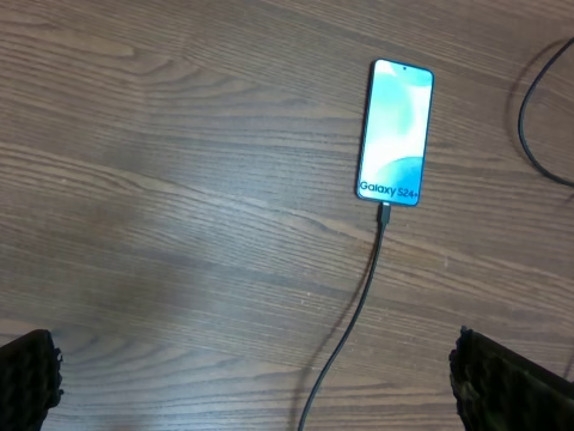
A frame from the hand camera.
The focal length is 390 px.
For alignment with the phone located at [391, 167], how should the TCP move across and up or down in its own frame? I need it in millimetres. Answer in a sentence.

You'd move 162 mm right and 68 mm down.

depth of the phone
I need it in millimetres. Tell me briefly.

Somewhere near 428 mm.

